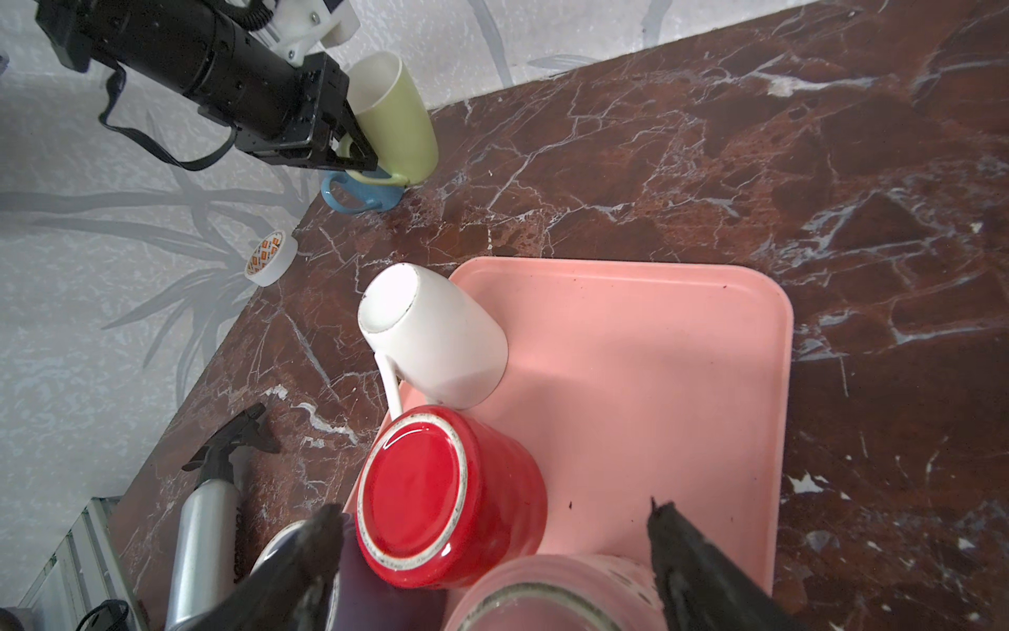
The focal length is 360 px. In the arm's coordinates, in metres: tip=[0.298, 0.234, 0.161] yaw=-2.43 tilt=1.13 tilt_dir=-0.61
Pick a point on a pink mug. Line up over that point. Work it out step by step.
Pink mug: at (545, 596)
Spot straight below the gripper: (610, 551)
Gap right in the picture ≈ 0.003 m
Gap up in the picture ≈ -0.016 m
Picture right, in the arm's axes = (cos(yaw), sin(yaw)) = (cos(-2.43), sin(-2.43)) = (-0.757, -0.653)
Picture up, in the arm's axes = (-sin(yaw), cos(yaw)) = (0.653, -0.757)
Move = gap right * picture right + gap up * picture up = 0.003 * (-0.757, -0.653) + (-0.016) * (0.653, -0.757) = (-0.013, 0.010) m
New position = tip + move = (0.298, 0.234) + (-0.013, 0.010) = (0.285, 0.244) m
Distance to move = sqrt((-0.013)^2 + 0.010^2) = 0.016 m
Lined up before moving (within 0.02 m)? 0.016 < 0.02, so yes
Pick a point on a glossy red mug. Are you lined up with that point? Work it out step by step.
Glossy red mug: at (453, 492)
Spot straight below the gripper: (610, 551)
Gap right in the picture ≈ -0.052 m
Gap up in the picture ≈ 0.021 m
Picture right, in the arm's axes = (cos(yaw), sin(yaw)) = (cos(-2.43), sin(-2.43)) = (-0.757, -0.653)
Picture up, in the arm's axes = (-sin(yaw), cos(yaw)) = (0.653, -0.757)
Move = gap right * picture right + gap up * picture up = -0.052 * (-0.757, -0.653) + 0.021 * (0.653, -0.757) = (0.053, 0.018) m
New position = tip + move = (0.298, 0.234) + (0.053, 0.018) = (0.351, 0.252) m
Distance to move = sqrt(0.053^2 + 0.018^2) = 0.056 m
Lined up (within 0.02 m)? 0.056 >= 0.02, so no
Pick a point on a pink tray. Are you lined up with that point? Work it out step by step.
Pink tray: at (682, 383)
Spot straight below the gripper: (610, 551)
Gap right in the picture ≈ 0.062 m
Gap up in the picture ≈ 0.083 m
Picture right, in the arm's axes = (cos(yaw), sin(yaw)) = (cos(-2.43), sin(-2.43)) = (-0.757, -0.653)
Picture up, in the arm's axes = (-sin(yaw), cos(yaw)) = (0.653, -0.757)
Move = gap right * picture right + gap up * picture up = 0.062 * (-0.757, -0.653) + 0.083 * (0.653, -0.757) = (0.007, -0.103) m
New position = tip + move = (0.298, 0.234) + (0.007, -0.103) = (0.305, 0.131) m
Distance to move = sqrt(0.007^2 + (-0.103)^2) = 0.103 m
Lined up (within 0.02 m)? 0.103 >= 0.02, so no
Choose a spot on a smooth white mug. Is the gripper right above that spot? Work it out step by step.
Smooth white mug: at (436, 338)
Spot straight below the gripper: (610, 551)
Gap right in the picture ≈ -0.074 m
Gap up in the picture ≈ 0.112 m
Picture right, in the arm's axes = (cos(yaw), sin(yaw)) = (cos(-2.43), sin(-2.43)) = (-0.757, -0.653)
Picture up, in the arm's axes = (-sin(yaw), cos(yaw)) = (0.653, -0.757)
Move = gap right * picture right + gap up * picture up = -0.074 * (-0.757, -0.653) + 0.112 * (0.653, -0.757) = (0.129, -0.036) m
New position = tip + move = (0.298, 0.234) + (0.129, -0.036) = (0.427, 0.198) m
Distance to move = sqrt(0.129^2 + (-0.036)^2) = 0.134 m
Lined up (within 0.02 m)? 0.134 >= 0.02, so no
